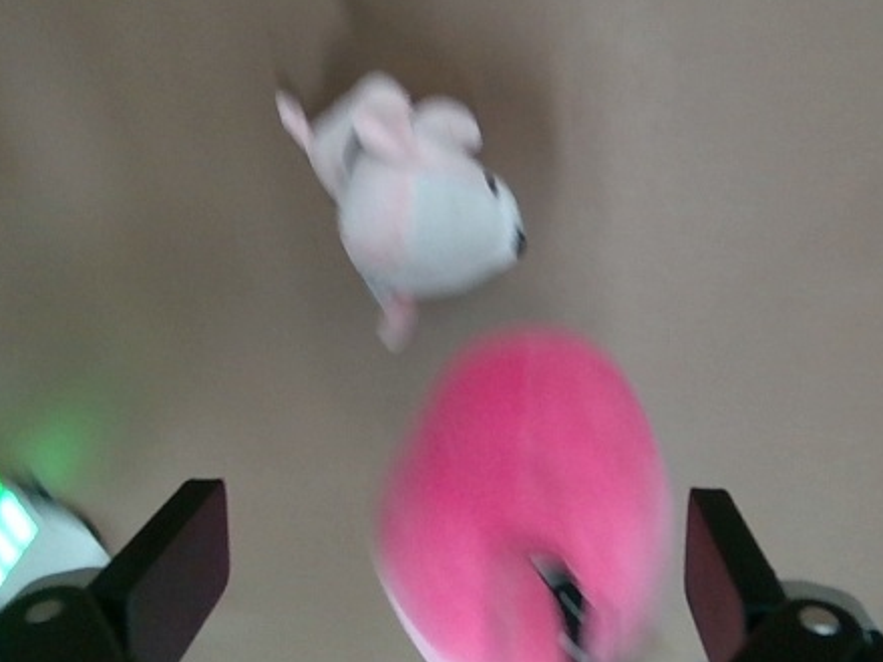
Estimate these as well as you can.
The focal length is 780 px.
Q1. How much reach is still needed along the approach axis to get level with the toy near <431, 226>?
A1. 0.349 m

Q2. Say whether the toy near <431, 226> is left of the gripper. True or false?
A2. true

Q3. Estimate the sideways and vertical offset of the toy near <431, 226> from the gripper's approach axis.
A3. 0.039 m to the left, 0.041 m up

